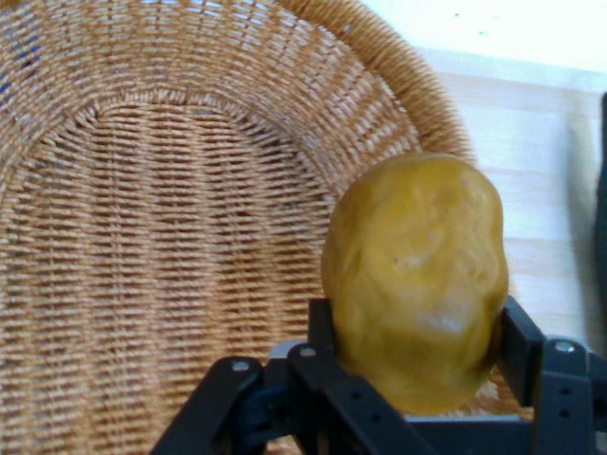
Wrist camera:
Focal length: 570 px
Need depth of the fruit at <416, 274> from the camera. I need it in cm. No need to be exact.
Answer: Its depth is about 16 cm.
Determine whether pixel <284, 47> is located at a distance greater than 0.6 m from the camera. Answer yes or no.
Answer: no
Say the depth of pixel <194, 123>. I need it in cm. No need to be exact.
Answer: Roughly 32 cm.
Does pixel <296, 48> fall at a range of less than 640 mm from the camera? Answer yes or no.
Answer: yes
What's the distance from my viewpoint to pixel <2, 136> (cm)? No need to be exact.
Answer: 28 cm or so.
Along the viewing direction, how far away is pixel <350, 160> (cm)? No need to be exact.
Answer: 33 cm or so.
